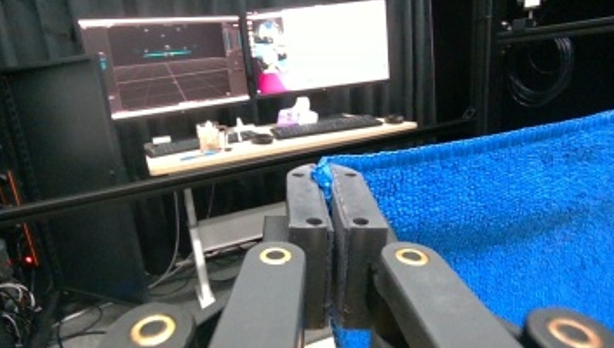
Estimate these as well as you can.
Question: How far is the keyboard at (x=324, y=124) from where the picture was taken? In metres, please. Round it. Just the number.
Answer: 1.53

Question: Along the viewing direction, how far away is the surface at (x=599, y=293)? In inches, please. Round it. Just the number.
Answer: 8

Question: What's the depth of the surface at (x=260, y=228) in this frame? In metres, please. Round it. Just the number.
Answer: 1.74

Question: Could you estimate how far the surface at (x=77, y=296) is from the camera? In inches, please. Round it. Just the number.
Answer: 68

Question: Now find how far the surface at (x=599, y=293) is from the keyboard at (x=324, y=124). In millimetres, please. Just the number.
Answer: 1355

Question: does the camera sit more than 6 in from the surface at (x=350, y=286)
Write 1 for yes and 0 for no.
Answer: 0

